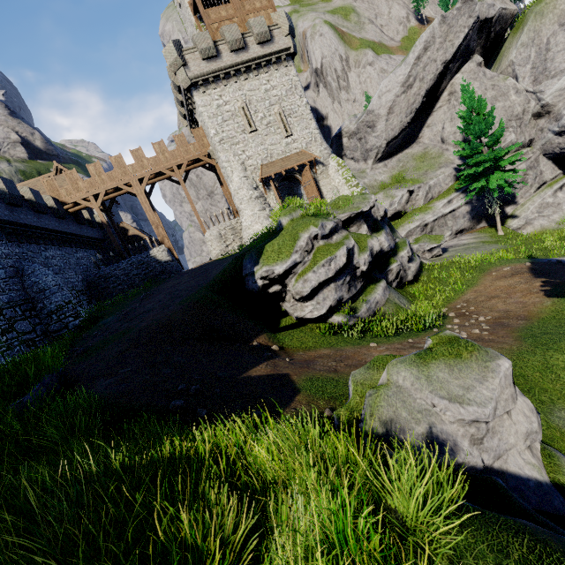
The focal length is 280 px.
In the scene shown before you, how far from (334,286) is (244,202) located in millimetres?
15646

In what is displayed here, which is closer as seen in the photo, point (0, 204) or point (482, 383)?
point (482, 383)

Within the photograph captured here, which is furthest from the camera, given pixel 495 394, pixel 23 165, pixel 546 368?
pixel 23 165

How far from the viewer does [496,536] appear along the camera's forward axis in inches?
105

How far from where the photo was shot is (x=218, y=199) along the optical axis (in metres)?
57.0

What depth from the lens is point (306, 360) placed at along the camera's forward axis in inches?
413

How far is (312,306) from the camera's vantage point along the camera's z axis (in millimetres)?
13281

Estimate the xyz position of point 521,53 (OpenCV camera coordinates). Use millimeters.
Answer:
(22916, -21984, 27109)

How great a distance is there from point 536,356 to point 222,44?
3036 cm

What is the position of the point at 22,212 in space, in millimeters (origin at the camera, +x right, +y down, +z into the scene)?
(-18349, -4953, 19938)

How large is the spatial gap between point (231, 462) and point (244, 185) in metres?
24.8

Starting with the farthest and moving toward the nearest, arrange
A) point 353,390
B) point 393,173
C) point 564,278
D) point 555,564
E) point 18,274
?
point 393,173 > point 18,274 > point 564,278 > point 353,390 > point 555,564

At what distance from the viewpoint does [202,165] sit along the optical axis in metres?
30.4

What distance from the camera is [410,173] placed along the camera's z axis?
3095 centimetres

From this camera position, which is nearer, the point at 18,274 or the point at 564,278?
the point at 564,278

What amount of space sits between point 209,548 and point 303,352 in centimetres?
952

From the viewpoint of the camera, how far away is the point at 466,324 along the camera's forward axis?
41.8 ft

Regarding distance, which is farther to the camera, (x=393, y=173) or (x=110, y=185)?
(x=393, y=173)

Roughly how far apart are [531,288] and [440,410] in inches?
551

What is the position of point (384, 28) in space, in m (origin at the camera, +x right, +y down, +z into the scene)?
(18.49, -46.02, 51.22)

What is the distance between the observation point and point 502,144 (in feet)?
89.7

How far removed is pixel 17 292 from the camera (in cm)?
1666

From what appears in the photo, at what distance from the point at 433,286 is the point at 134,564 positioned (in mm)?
20785
